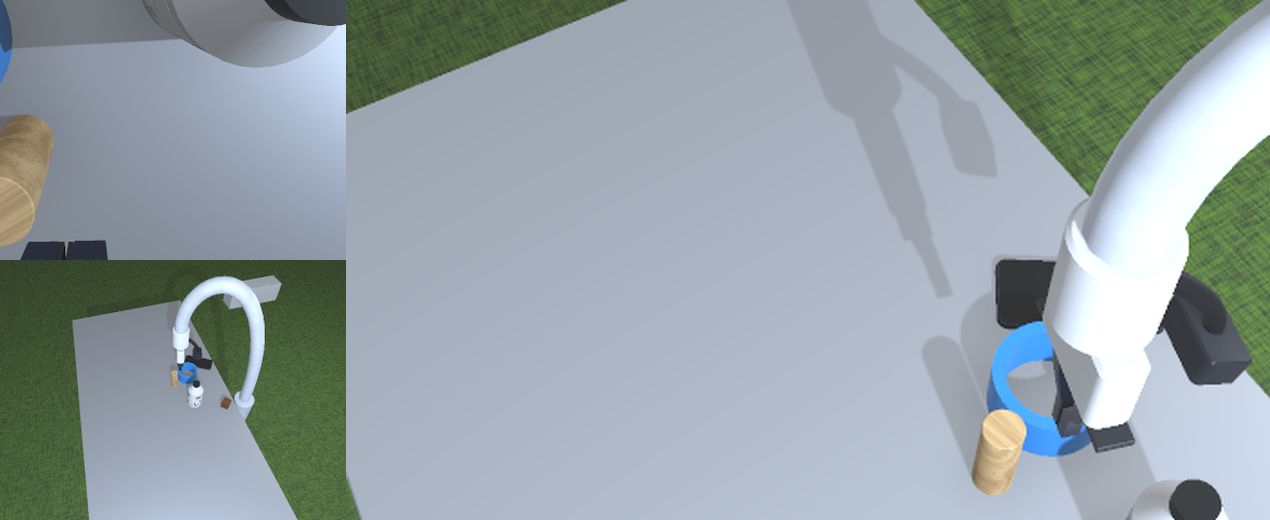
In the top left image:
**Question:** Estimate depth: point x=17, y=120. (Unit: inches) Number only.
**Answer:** 9.0

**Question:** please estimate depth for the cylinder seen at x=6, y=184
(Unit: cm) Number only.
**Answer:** 16.1

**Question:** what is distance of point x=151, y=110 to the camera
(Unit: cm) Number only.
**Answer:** 25.4

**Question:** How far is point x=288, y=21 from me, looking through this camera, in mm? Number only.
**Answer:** 124

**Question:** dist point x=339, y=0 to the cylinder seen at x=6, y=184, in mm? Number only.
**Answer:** 128

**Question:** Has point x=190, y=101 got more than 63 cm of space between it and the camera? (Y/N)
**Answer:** N

